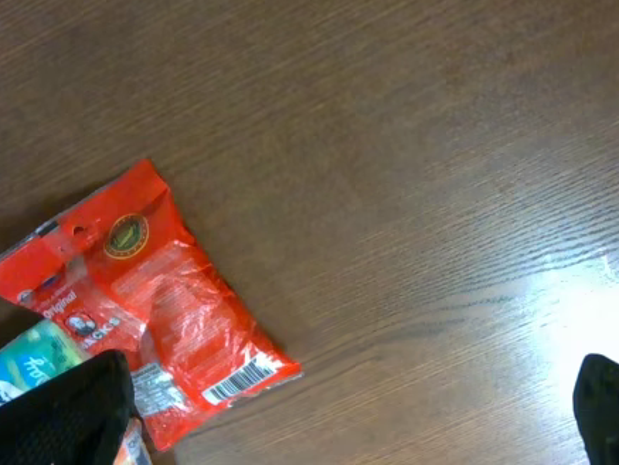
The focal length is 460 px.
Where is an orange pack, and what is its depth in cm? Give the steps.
Position in the image: (111, 272)
Opposite edges: (59, 214), (207, 417)
Span in the image = √((207 − 59)² + (417 − 214)²) = 251 px
Real span ≈ 15.4 cm
Distance from the camera = focal length × real span ÷ span in the image = 460 × 15.4 ÷ 251 = 28.2 cm
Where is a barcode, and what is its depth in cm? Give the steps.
Position in the image: (257, 372)
Opposite edges: (211, 401), (268, 363)
Span in the image = √((268 − 211)² + (401 − 363)²) = 69 px
Real span ≈ 4.3 cm
Distance from the camera = focal length × real span ÷ span in the image = 460 × 4.3 ÷ 69 = 28.7 cm
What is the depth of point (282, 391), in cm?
31.9
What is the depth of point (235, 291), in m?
0.30
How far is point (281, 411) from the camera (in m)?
0.32
